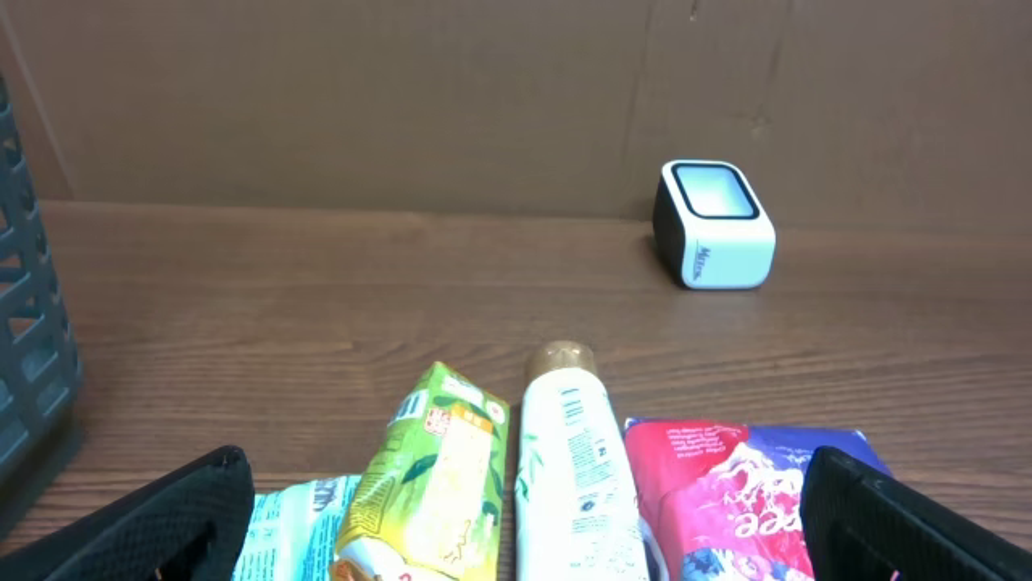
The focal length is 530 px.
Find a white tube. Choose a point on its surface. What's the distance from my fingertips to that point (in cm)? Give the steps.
Where the fingertips would meet: at (512, 477), depth ≈ 9.5 cm
White tube: at (578, 535), depth ≈ 22.9 cm
Ahead = object depth − fingertip depth = 22.9 − 9.5 = 13.4 cm
Right of the fingertips ≈ 2.7 cm
Down from the fingertips ≈ 7.3 cm
Distance = √(ahead² + right² + down²) = √(13.4² + 2.7² + 7.3²) = 15.5 cm
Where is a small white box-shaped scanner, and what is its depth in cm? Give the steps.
Pixel: (711, 223)
Edge pixels: (653, 224), (771, 224)
Span in the image = 771 − 653 = 118 px
Real span ≈ 11.0 cm
Distance from the camera = focal length × real span ÷ span in the image = 530 × 11.0 ÷ 118 = 49.4 cm
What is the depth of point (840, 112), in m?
0.58
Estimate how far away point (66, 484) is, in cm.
27.7
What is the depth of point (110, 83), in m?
0.55
